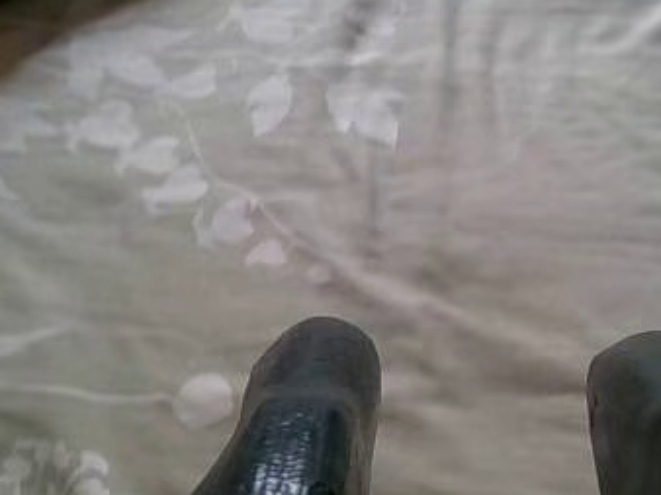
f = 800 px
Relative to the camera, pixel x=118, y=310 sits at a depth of 12.1 in.
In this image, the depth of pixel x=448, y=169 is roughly 13.0 in.
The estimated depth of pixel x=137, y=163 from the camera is 13.7 in.
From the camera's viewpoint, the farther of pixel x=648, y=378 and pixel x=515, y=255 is pixel x=515, y=255.
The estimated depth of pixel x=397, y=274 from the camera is 12.0 in.
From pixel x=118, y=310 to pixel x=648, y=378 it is 10.1 in.
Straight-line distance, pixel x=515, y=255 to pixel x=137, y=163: 6.4 in.
